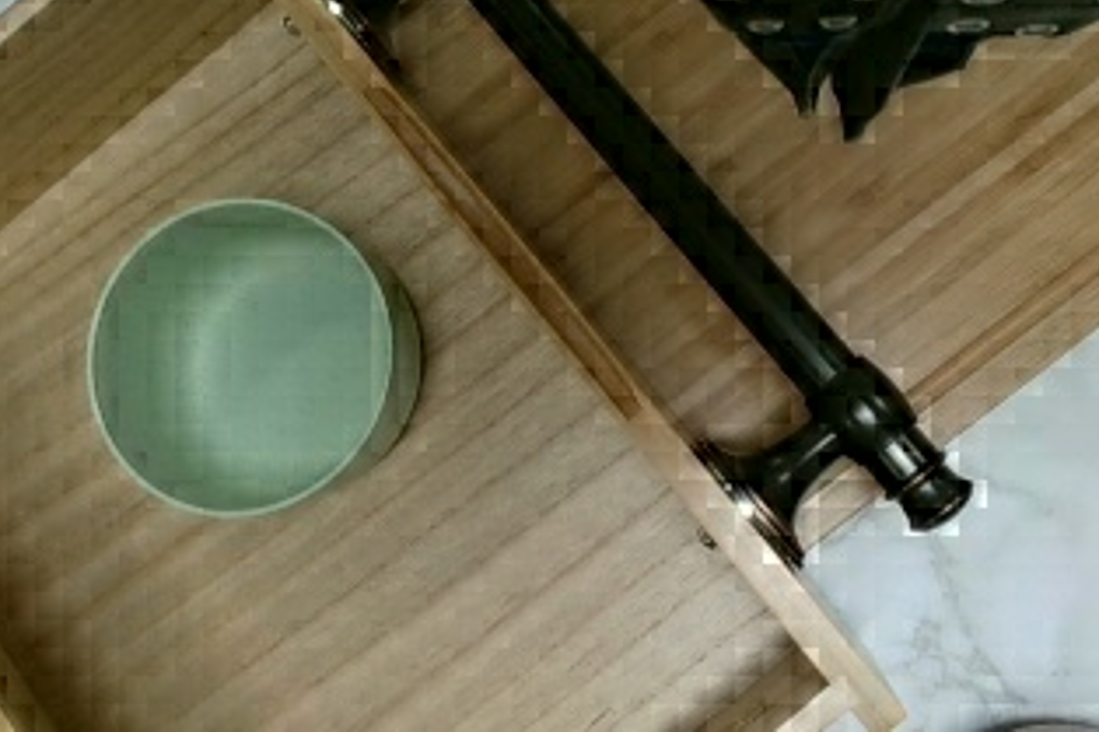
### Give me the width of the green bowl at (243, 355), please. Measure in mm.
~112 mm

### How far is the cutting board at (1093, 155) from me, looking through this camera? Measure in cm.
~42.1 cm

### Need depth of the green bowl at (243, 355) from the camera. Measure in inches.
~16.5 in

